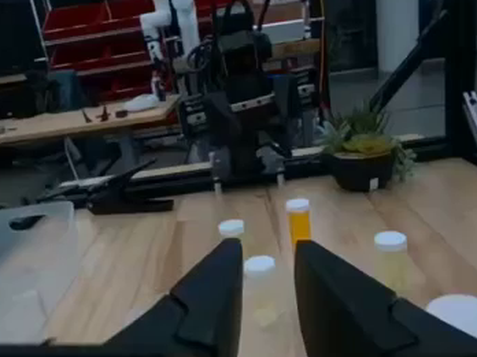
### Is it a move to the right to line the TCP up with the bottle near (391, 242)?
Yes

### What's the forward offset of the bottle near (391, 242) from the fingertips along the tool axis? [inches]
That'd be 10.0 inches.

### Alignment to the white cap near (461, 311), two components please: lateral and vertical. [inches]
5.2 inches to the right and 4.5 inches down, then it's aligned.

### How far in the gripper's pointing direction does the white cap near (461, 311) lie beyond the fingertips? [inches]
The white cap near (461, 311) is 5.5 inches ahead.

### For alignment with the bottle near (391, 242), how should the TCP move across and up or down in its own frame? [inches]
To line the gripper up with the bottle near (391, 242) in its own frame, it should move 4.9 inches to the right and 4.8 inches down.

